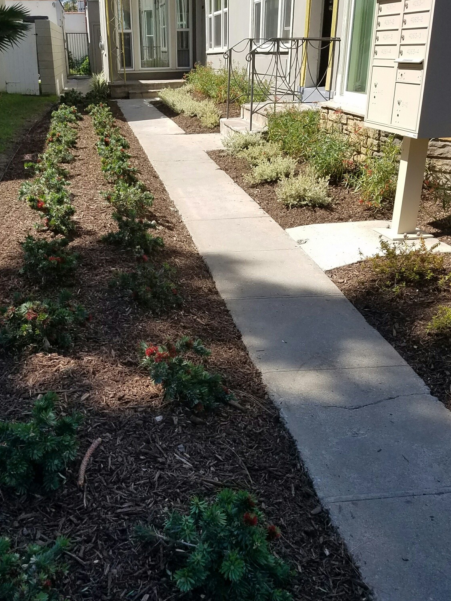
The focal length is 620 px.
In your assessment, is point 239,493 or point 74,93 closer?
point 239,493

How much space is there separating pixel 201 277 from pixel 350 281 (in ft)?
3.82

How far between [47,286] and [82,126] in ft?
29.0

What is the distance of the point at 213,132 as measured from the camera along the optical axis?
11.2 metres

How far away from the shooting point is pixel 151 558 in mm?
2157

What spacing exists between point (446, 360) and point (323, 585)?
1.91m

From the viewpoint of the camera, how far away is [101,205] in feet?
21.4

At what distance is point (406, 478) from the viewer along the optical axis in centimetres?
269

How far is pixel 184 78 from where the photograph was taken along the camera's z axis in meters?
18.3

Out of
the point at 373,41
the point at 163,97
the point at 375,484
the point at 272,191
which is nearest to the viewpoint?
the point at 375,484

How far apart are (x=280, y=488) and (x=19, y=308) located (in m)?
1.80

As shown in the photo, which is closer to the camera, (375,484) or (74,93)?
(375,484)

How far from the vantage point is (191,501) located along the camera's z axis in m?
2.36

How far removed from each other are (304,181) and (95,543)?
17.4 ft

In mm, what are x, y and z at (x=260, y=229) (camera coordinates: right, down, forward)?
(336, -685, 6157)

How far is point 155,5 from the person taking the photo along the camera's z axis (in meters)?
20.5

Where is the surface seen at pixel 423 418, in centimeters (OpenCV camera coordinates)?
(100, 60, 315)

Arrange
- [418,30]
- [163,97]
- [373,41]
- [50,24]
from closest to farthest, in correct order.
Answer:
[418,30]
[373,41]
[163,97]
[50,24]

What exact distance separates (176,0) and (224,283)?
1803cm

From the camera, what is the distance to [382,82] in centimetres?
559

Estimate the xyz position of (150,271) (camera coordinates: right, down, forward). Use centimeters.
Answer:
(-51, -20, 426)

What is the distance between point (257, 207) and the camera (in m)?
6.89

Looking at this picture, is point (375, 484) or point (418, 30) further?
point (418, 30)
